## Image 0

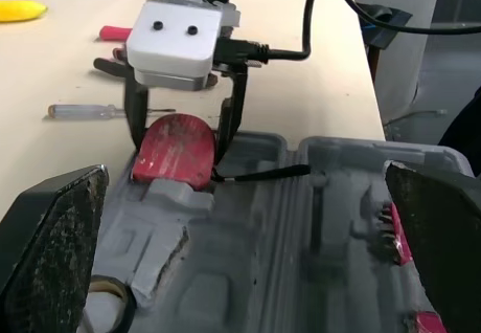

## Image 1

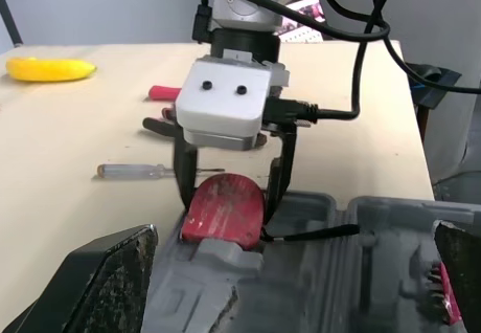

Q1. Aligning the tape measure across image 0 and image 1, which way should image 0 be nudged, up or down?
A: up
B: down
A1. B

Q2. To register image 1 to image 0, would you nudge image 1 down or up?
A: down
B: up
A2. B

